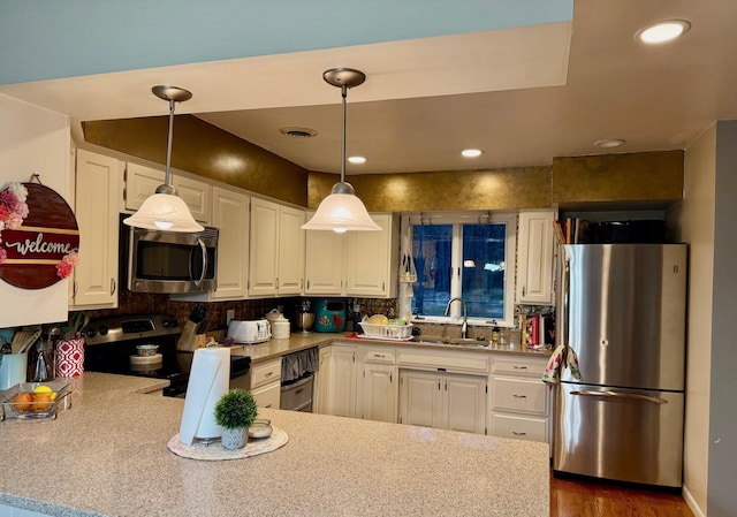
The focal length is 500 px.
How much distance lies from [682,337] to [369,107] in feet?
8.17

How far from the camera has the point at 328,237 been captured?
455 centimetres

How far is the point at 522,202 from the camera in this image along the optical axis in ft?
13.6

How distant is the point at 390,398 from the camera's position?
4203mm

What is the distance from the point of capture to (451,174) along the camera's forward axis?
4383 mm

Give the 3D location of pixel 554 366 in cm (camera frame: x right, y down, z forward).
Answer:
(130, 75, 352)

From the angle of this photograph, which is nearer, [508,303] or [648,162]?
[648,162]

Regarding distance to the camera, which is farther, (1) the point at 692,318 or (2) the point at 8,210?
(1) the point at 692,318

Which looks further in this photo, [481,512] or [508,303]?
[508,303]

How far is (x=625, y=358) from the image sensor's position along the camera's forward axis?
3.38m

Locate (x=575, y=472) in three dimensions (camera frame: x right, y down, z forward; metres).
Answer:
(1.43, 1.49, 3.50)

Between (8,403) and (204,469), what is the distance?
88cm

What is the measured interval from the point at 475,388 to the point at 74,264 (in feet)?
9.92

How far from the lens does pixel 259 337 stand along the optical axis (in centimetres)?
383

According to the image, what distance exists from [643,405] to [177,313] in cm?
315

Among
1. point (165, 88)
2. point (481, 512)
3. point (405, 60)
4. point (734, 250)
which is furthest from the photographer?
point (734, 250)

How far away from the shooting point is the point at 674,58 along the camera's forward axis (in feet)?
6.47

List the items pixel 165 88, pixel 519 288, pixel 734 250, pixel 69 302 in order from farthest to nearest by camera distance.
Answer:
pixel 519 288
pixel 734 250
pixel 69 302
pixel 165 88

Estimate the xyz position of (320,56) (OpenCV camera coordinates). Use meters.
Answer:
(-0.13, -0.56, 1.39)

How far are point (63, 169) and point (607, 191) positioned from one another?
3.34 m

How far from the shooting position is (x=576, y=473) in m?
3.51

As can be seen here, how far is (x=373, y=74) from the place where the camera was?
1.51 metres

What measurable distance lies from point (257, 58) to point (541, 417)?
11.2 feet
